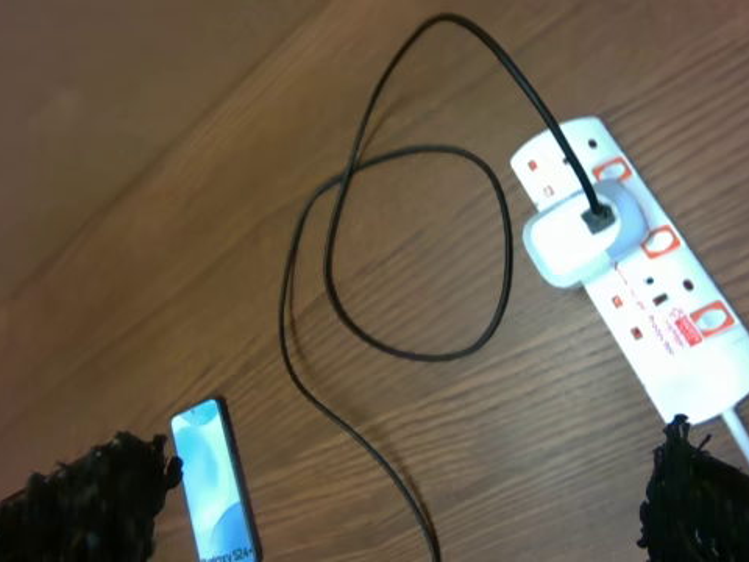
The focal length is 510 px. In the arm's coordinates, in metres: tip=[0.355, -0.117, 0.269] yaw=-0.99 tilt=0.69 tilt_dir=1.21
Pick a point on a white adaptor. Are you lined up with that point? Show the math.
White adaptor: pixel (698, 359)
Spot straight below the gripper: (593, 373)
Offset right in the picture: about 0.063 m
Offset up in the picture: about 0.012 m
Picture right, in the arm's axes = (cos(yaw), sin(yaw)) = (cos(-0.99), sin(-0.99)) = (0.549, -0.836)
Picture up, in the arm's axes = (-sin(yaw), cos(yaw)) = (0.836, 0.549)
Move = offset right * picture right + offset up * picture up = 0.063 * (0.549, -0.836) + 0.012 * (0.836, 0.549) = (0.045, -0.046) m
Goal = tip + move = (0.355, -0.117) + (0.045, -0.046) = (0.400, -0.163) m
Length of the move = sqrt(0.045^2 + (-0.046)^2) = 0.064 m
Lined up (within 0.02 m)? 0.064 >= 0.02, so no
